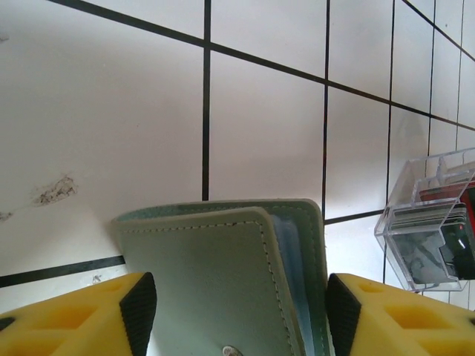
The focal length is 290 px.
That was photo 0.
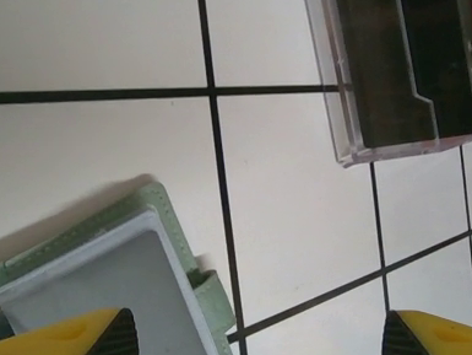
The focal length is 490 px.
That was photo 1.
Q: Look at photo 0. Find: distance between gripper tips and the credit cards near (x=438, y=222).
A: 213 mm
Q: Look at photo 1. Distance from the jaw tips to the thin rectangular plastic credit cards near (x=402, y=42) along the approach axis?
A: 152 mm
